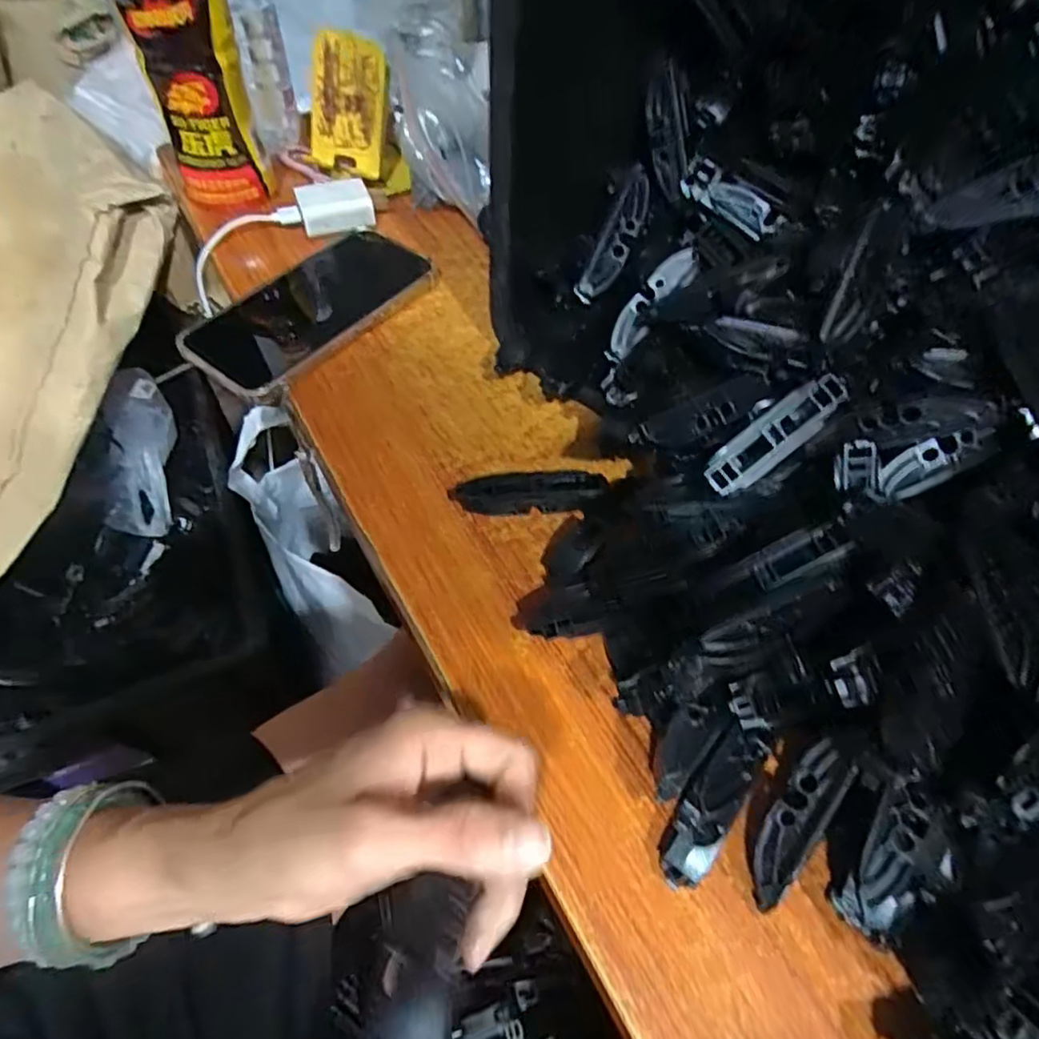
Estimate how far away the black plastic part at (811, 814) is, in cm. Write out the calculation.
Endpoints: (843, 740), (753, 897)
Physical size ≈ 7.0 cm
Size in the image = √((843 - 753)² + (897 - 740)²) = 181 px
Focal length ≈ 640 px
Distance = focal length × physical size / size in the image = 640 × 7.0 / 181 = 24.8 cm
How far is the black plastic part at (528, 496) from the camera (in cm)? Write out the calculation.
Endpoints: (447, 494), (610, 487)
Physical size ≈ 8.9 cm
Size in the image = √((610 - 447)² + (494 - 487)²) = 163 px
Distance = focal length × physical size / size in the image = 640 × 8.9 / 163 = 34.9 cm
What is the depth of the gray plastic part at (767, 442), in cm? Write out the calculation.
Endpoints: (710, 487), (844, 380)
Physical size ≈ 7.9 cm
Size in the image = √((844 - 710)² + (487 - 380)²) = 171 px
Distance = focal length × physical size / size in the image = 640 × 7.9 / 171 = 29.6 cm
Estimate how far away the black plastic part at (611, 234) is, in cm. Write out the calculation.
Endpoints: (644, 168), (583, 304)
Physical size ≈ 8.4 cm
Size in the image = √((644 - 583)² + (304 - 168)²) = 149 px
Distance = focal length × physical size / size in the image = 640 × 8.4 / 149 = 36.1 cm
